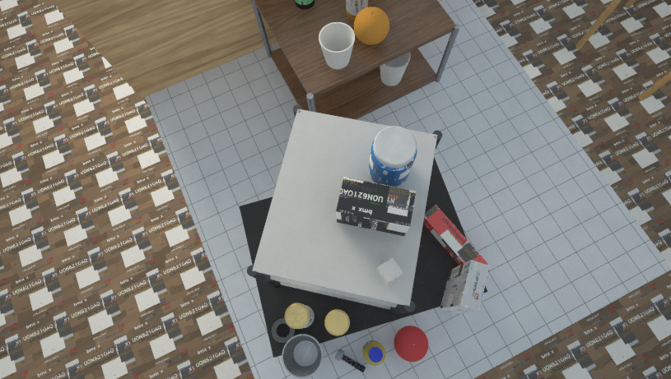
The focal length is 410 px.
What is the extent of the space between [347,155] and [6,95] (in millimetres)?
2102

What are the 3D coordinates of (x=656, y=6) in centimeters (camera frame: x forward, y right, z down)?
(208.2, 164.7, -94.2)

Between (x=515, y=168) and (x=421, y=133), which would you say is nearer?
(x=421, y=133)

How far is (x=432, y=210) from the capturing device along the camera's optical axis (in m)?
1.013

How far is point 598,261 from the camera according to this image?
1.002 meters

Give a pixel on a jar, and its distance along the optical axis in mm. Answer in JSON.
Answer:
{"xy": [392, 156], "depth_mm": 676}

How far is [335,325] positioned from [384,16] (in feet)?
2.227

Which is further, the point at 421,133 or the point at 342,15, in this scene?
the point at 342,15

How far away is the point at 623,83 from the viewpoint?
1.950 meters

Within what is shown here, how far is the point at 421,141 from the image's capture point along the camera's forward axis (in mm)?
814

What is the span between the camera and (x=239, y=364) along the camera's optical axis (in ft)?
5.286

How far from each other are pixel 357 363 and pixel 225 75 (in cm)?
87.2

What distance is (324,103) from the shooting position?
114.8 cm

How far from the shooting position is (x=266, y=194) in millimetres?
1083

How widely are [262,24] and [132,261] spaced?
1.217 m

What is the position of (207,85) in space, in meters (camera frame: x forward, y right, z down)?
(1.194, -0.374, -0.307)

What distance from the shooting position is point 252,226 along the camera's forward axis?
105.7 centimetres

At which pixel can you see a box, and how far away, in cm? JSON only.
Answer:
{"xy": [465, 288], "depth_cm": 81.5}

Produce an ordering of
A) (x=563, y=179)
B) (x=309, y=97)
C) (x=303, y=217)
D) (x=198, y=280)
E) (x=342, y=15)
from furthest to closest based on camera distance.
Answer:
(x=198, y=280) > (x=563, y=179) > (x=342, y=15) > (x=309, y=97) > (x=303, y=217)

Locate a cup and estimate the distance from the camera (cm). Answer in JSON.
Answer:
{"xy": [337, 41], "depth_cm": 92.8}
